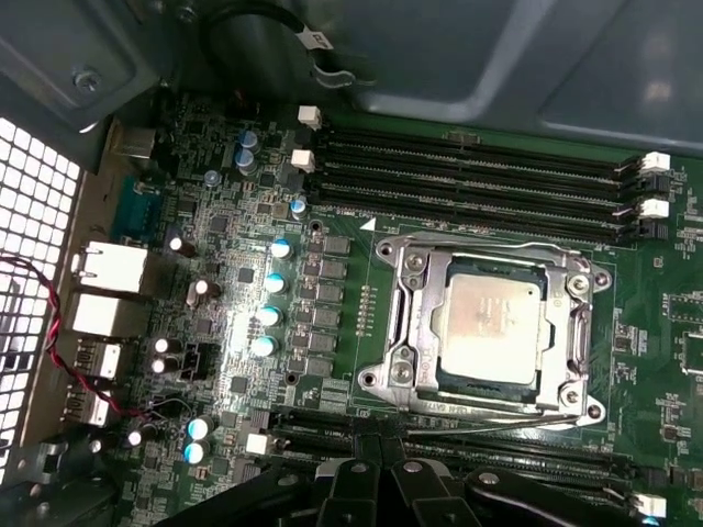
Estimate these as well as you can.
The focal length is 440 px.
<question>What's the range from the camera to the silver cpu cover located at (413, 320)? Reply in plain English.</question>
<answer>Roughly 18.0 cm from the viewpoint.</answer>
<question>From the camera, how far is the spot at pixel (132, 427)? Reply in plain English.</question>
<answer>Maybe 17.6 cm.</answer>
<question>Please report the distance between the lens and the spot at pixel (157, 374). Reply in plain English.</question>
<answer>18.2 cm from the camera.</answer>
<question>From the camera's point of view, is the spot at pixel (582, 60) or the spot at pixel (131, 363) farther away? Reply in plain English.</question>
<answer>I think the spot at pixel (131, 363).</answer>
